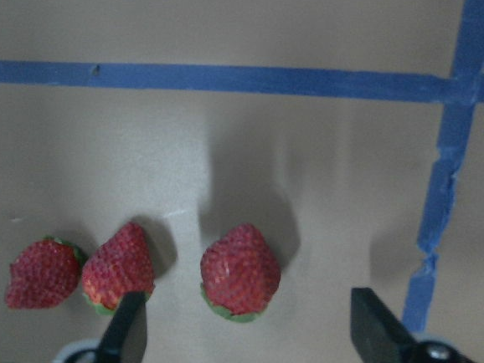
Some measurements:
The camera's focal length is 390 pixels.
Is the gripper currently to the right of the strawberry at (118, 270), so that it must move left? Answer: yes
